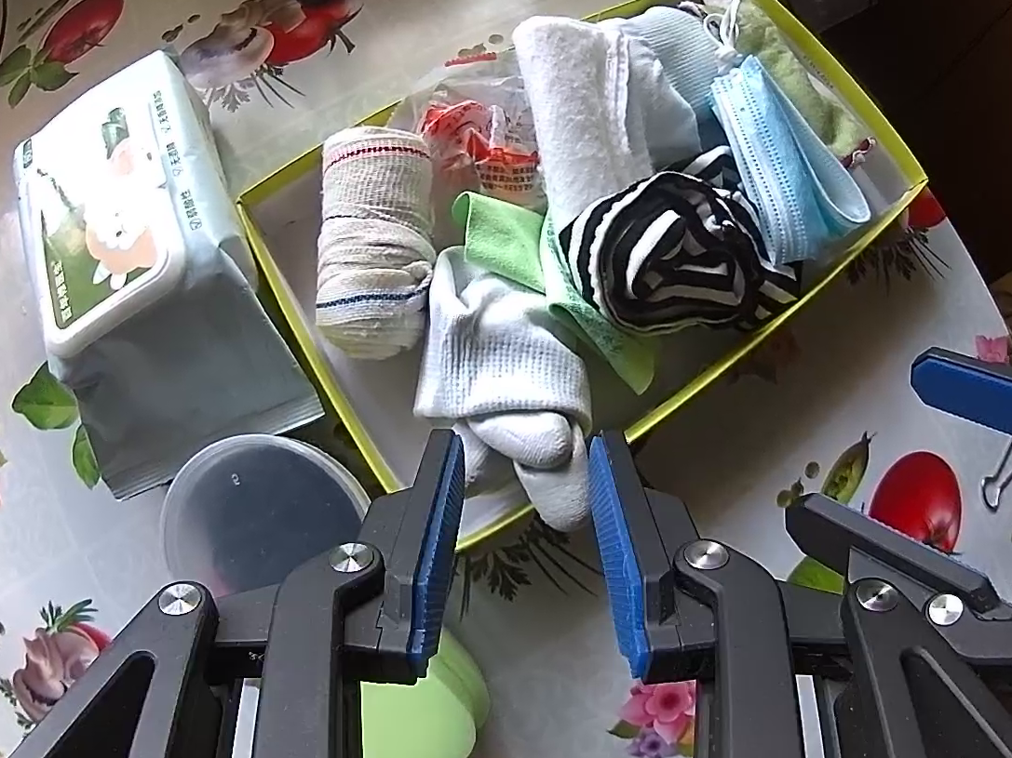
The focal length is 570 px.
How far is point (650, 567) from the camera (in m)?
0.077
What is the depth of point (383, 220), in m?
0.189
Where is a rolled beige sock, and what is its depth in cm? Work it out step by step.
Location: (372, 237)
Edge pixels: (372, 360), (381, 128)
Apparent size = √((381 - 372)² + (360 - 128)²) = 232 px
Physical size ≈ 8.2 cm
Depth = focal length × physical size / apparent size = 570 × 8.2 / 232 = 20.1 cm
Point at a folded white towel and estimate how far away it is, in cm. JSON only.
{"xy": [572, 107], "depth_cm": 19.4}
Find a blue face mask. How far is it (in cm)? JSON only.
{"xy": [781, 158], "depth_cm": 20.4}
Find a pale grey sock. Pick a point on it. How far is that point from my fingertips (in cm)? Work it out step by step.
Where the fingertips would meet: at (520, 451), depth ≈ 13.1 cm
Pale grey sock: at (503, 371), depth ≈ 17.4 cm
Forward = object depth - fingertip depth = 17.4 - 13.1 = 4.3 cm
Right of the fingertips ≈ -0.5 cm
Down from the fingertips ≈ -1.4 cm
Distance = √(forward² + right² + down²) = √(4.3² + (-0.5)² + (-1.4)²) = 4.5 cm
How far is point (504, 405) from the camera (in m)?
0.170
